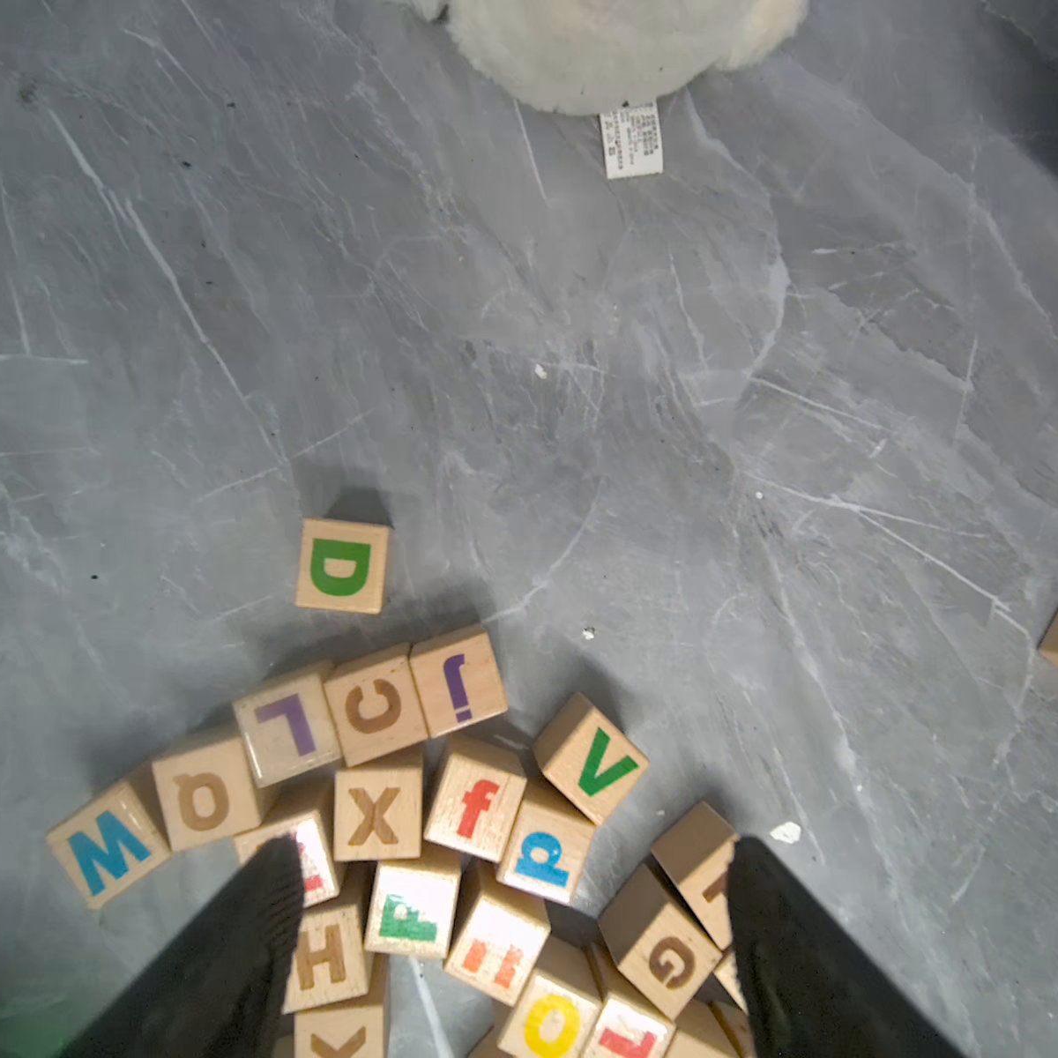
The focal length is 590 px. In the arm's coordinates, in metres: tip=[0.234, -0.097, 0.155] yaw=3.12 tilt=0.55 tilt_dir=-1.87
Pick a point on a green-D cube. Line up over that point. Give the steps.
Green-D cube: pixel (343, 565)
Going straight down, the gripper lands at: (472, 707)
Gap right in the picture ≈ -0.045 m
Gap up in the picture ≈ 0.047 m
Picture right, in the arm's axes = (cos(yaw), sin(yaw)) = (cos(3.12), sin(3.12)) = (-1.000, 0.022)
Picture up, in the arm's axes = (-sin(yaw), cos(yaw)) = (-0.022, -1.000)
Move = gap right × picture right + gap up × picture up = -0.045 × (-1.000, 0.022) + 0.047 × (-0.022, -1.000) = (0.044, -0.048) m
Goal = tip + move = (0.234, -0.097) + (0.044, -0.048) = (0.278, -0.145) m
Distance to move = √(0.044² + (-0.048)²) = 0.065 m
Lined up to begin with (within 0.02 m)? 0.065 ≥ 0.02, so no
